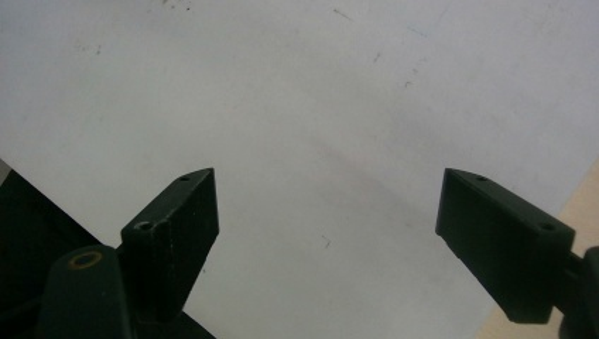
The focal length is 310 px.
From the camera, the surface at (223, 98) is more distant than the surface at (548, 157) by 1.7 in.
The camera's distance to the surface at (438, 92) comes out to 7.6 in.
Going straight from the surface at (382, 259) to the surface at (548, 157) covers 4.5 in.
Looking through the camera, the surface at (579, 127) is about 7.0 in away.
